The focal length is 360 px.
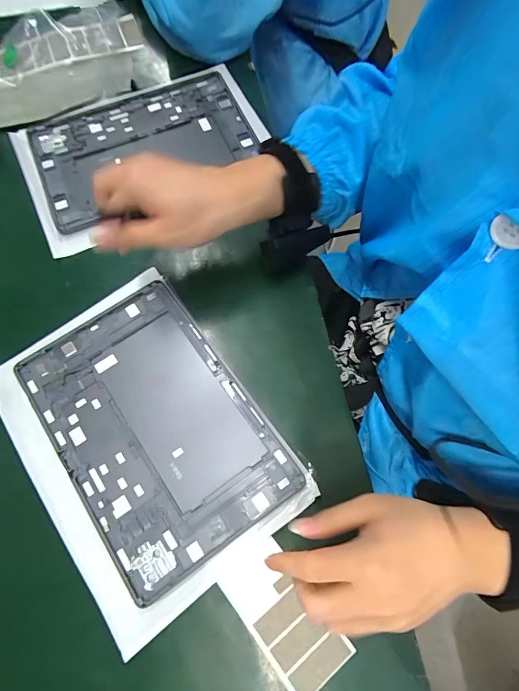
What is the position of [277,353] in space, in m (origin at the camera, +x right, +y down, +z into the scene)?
(0.019, 0.010, 0.365)

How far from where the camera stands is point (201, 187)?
0.320 m

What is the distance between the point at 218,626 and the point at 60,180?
0.506 m

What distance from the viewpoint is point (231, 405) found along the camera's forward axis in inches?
13.24

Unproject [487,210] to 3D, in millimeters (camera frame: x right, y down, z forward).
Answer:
(121, -71, 193)

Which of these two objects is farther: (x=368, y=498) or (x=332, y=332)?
(x=332, y=332)

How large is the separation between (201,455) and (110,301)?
0.191 m

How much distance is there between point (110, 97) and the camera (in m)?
0.502

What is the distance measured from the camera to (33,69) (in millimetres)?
475

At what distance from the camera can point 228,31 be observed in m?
0.500

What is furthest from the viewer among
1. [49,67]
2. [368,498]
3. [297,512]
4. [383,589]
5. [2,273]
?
[49,67]

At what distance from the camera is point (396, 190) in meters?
0.282

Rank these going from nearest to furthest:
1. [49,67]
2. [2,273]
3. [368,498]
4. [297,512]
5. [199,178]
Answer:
[368,498]
[297,512]
[199,178]
[2,273]
[49,67]

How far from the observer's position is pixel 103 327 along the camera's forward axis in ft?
1.244

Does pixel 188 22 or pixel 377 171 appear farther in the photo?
pixel 188 22

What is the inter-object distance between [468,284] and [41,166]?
1.629 feet

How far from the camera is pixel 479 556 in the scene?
217 millimetres

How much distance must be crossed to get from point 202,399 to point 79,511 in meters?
0.140

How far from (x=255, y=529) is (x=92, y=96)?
54.8 cm

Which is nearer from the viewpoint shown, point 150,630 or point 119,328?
point 150,630

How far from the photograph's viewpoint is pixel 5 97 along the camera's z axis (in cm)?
48.0

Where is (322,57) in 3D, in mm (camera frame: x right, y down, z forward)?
(115, -517, 699)

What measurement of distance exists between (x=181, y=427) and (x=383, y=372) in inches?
7.82
